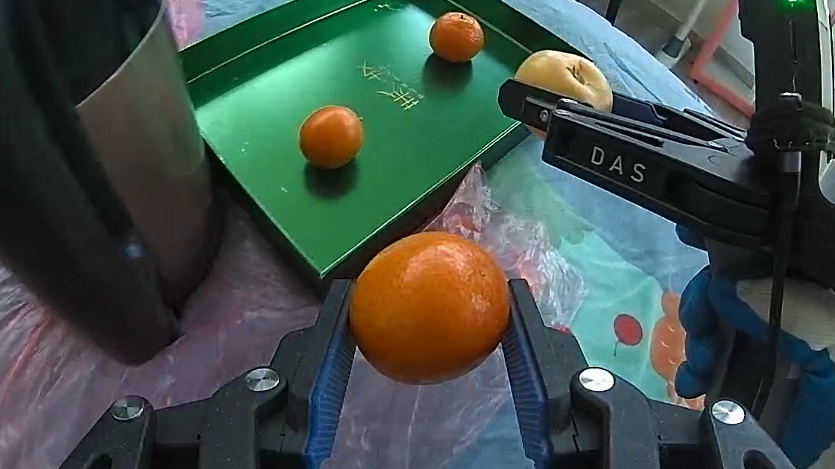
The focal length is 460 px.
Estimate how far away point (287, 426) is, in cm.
6.8
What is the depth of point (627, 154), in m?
0.135
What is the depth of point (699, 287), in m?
0.155
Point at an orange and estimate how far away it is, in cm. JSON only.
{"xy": [429, 306], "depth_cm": 9.6}
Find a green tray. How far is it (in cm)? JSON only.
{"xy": [350, 44], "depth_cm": 38.8}
